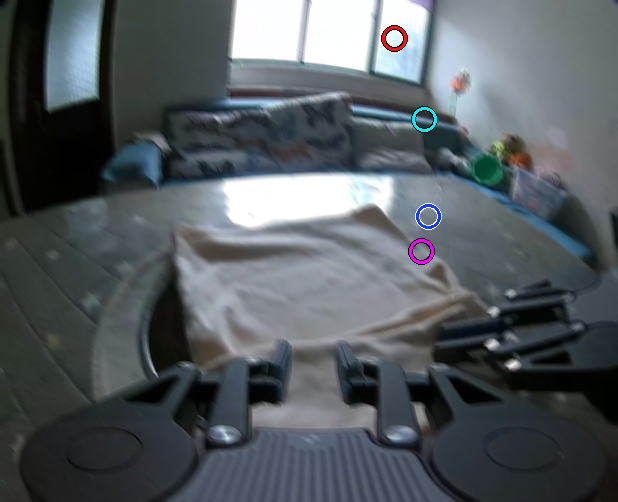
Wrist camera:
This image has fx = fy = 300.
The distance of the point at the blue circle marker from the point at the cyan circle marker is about 2.16 m.
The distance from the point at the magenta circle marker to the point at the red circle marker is 3.07 m.
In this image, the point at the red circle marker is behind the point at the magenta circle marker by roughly 2.05 m.
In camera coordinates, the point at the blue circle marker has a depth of 0.47 m.
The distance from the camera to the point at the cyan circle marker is 2.21 m.
